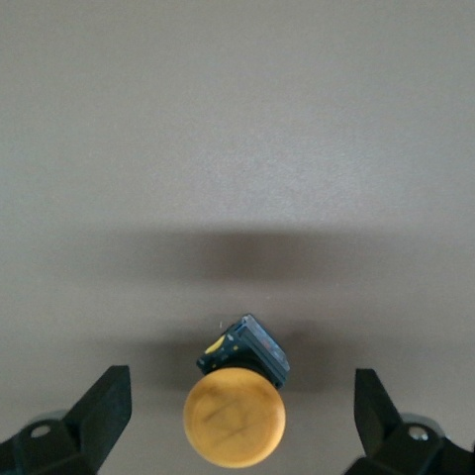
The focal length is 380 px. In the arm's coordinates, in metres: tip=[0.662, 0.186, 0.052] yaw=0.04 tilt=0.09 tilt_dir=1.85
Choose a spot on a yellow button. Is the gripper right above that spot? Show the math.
Yellow button: at (237, 400)
Spot straight below the gripper: (246, 378)
Gap right in the image ≈ -0.002 m
Gap up in the image ≈ 0.001 m
Image right, in the arm's axes = (cos(yaw), sin(yaw)) = (cos(0.04), sin(0.04)) = (0.999, 0.040)
Image up, in the arm's axes = (-sin(yaw), cos(yaw)) = (-0.040, 0.999)
Move = gap right × image right + gap up × image up = -0.002 × (0.999, 0.040) + 0.001 × (-0.040, 0.999) = (-0.002, 0.001) m
Goal = tip + move = (0.662, 0.186) + (-0.002, 0.001) = (0.660, 0.187) m
Length of the move = √((-0.002)² + 0.001²) = 0.002 m
Lined up (within 0.02 m)? 0.002 < 0.02, so yes
